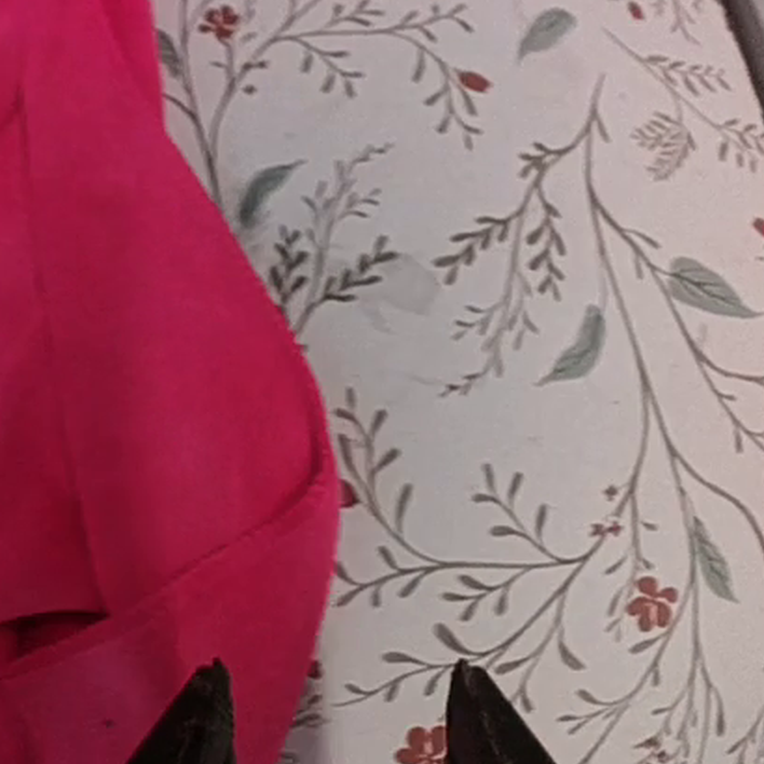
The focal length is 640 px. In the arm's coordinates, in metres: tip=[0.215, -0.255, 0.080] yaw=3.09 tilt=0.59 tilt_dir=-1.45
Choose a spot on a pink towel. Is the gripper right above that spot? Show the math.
Pink towel: at (94, 504)
Going straight down, the gripper lands at: (374, 599)
Gap right in the picture ≈ -0.077 m
Gap up in the picture ≈ 0.026 m
Picture right, in the arm's axes = (cos(yaw), sin(yaw)) = (cos(3.09), sin(3.09)) = (-0.999, 0.052)
Picture up, in the arm's axes = (-sin(yaw), cos(yaw)) = (-0.052, -0.999)
Move = gap right * picture right + gap up * picture up = -0.077 * (-0.999, 0.052) + 0.026 * (-0.052, -0.999) = (0.076, -0.030) m
New position = tip + move = (0.215, -0.255) + (0.076, -0.030) = (0.291, -0.285) m
Length of the move = sqrt(0.076^2 + (-0.030)^2) = 0.082 m
Lined up (within 0.02 m)? 0.082 >= 0.02, so no
